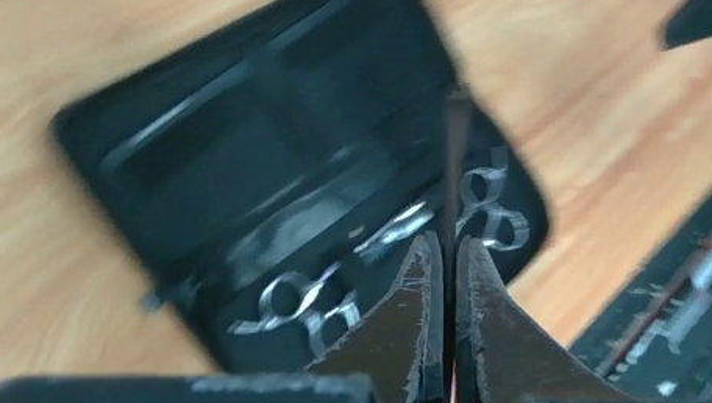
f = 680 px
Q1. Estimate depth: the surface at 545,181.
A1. Depth: 44.7 cm.

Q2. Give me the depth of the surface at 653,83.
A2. Looks like 49.8 cm.

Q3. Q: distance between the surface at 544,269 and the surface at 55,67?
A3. I get 30.4 cm.

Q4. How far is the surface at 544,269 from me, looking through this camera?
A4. About 43.3 cm from the camera.

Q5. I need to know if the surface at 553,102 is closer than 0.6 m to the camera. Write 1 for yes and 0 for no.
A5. 1

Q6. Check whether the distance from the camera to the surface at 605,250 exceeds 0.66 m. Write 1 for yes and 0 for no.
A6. 0

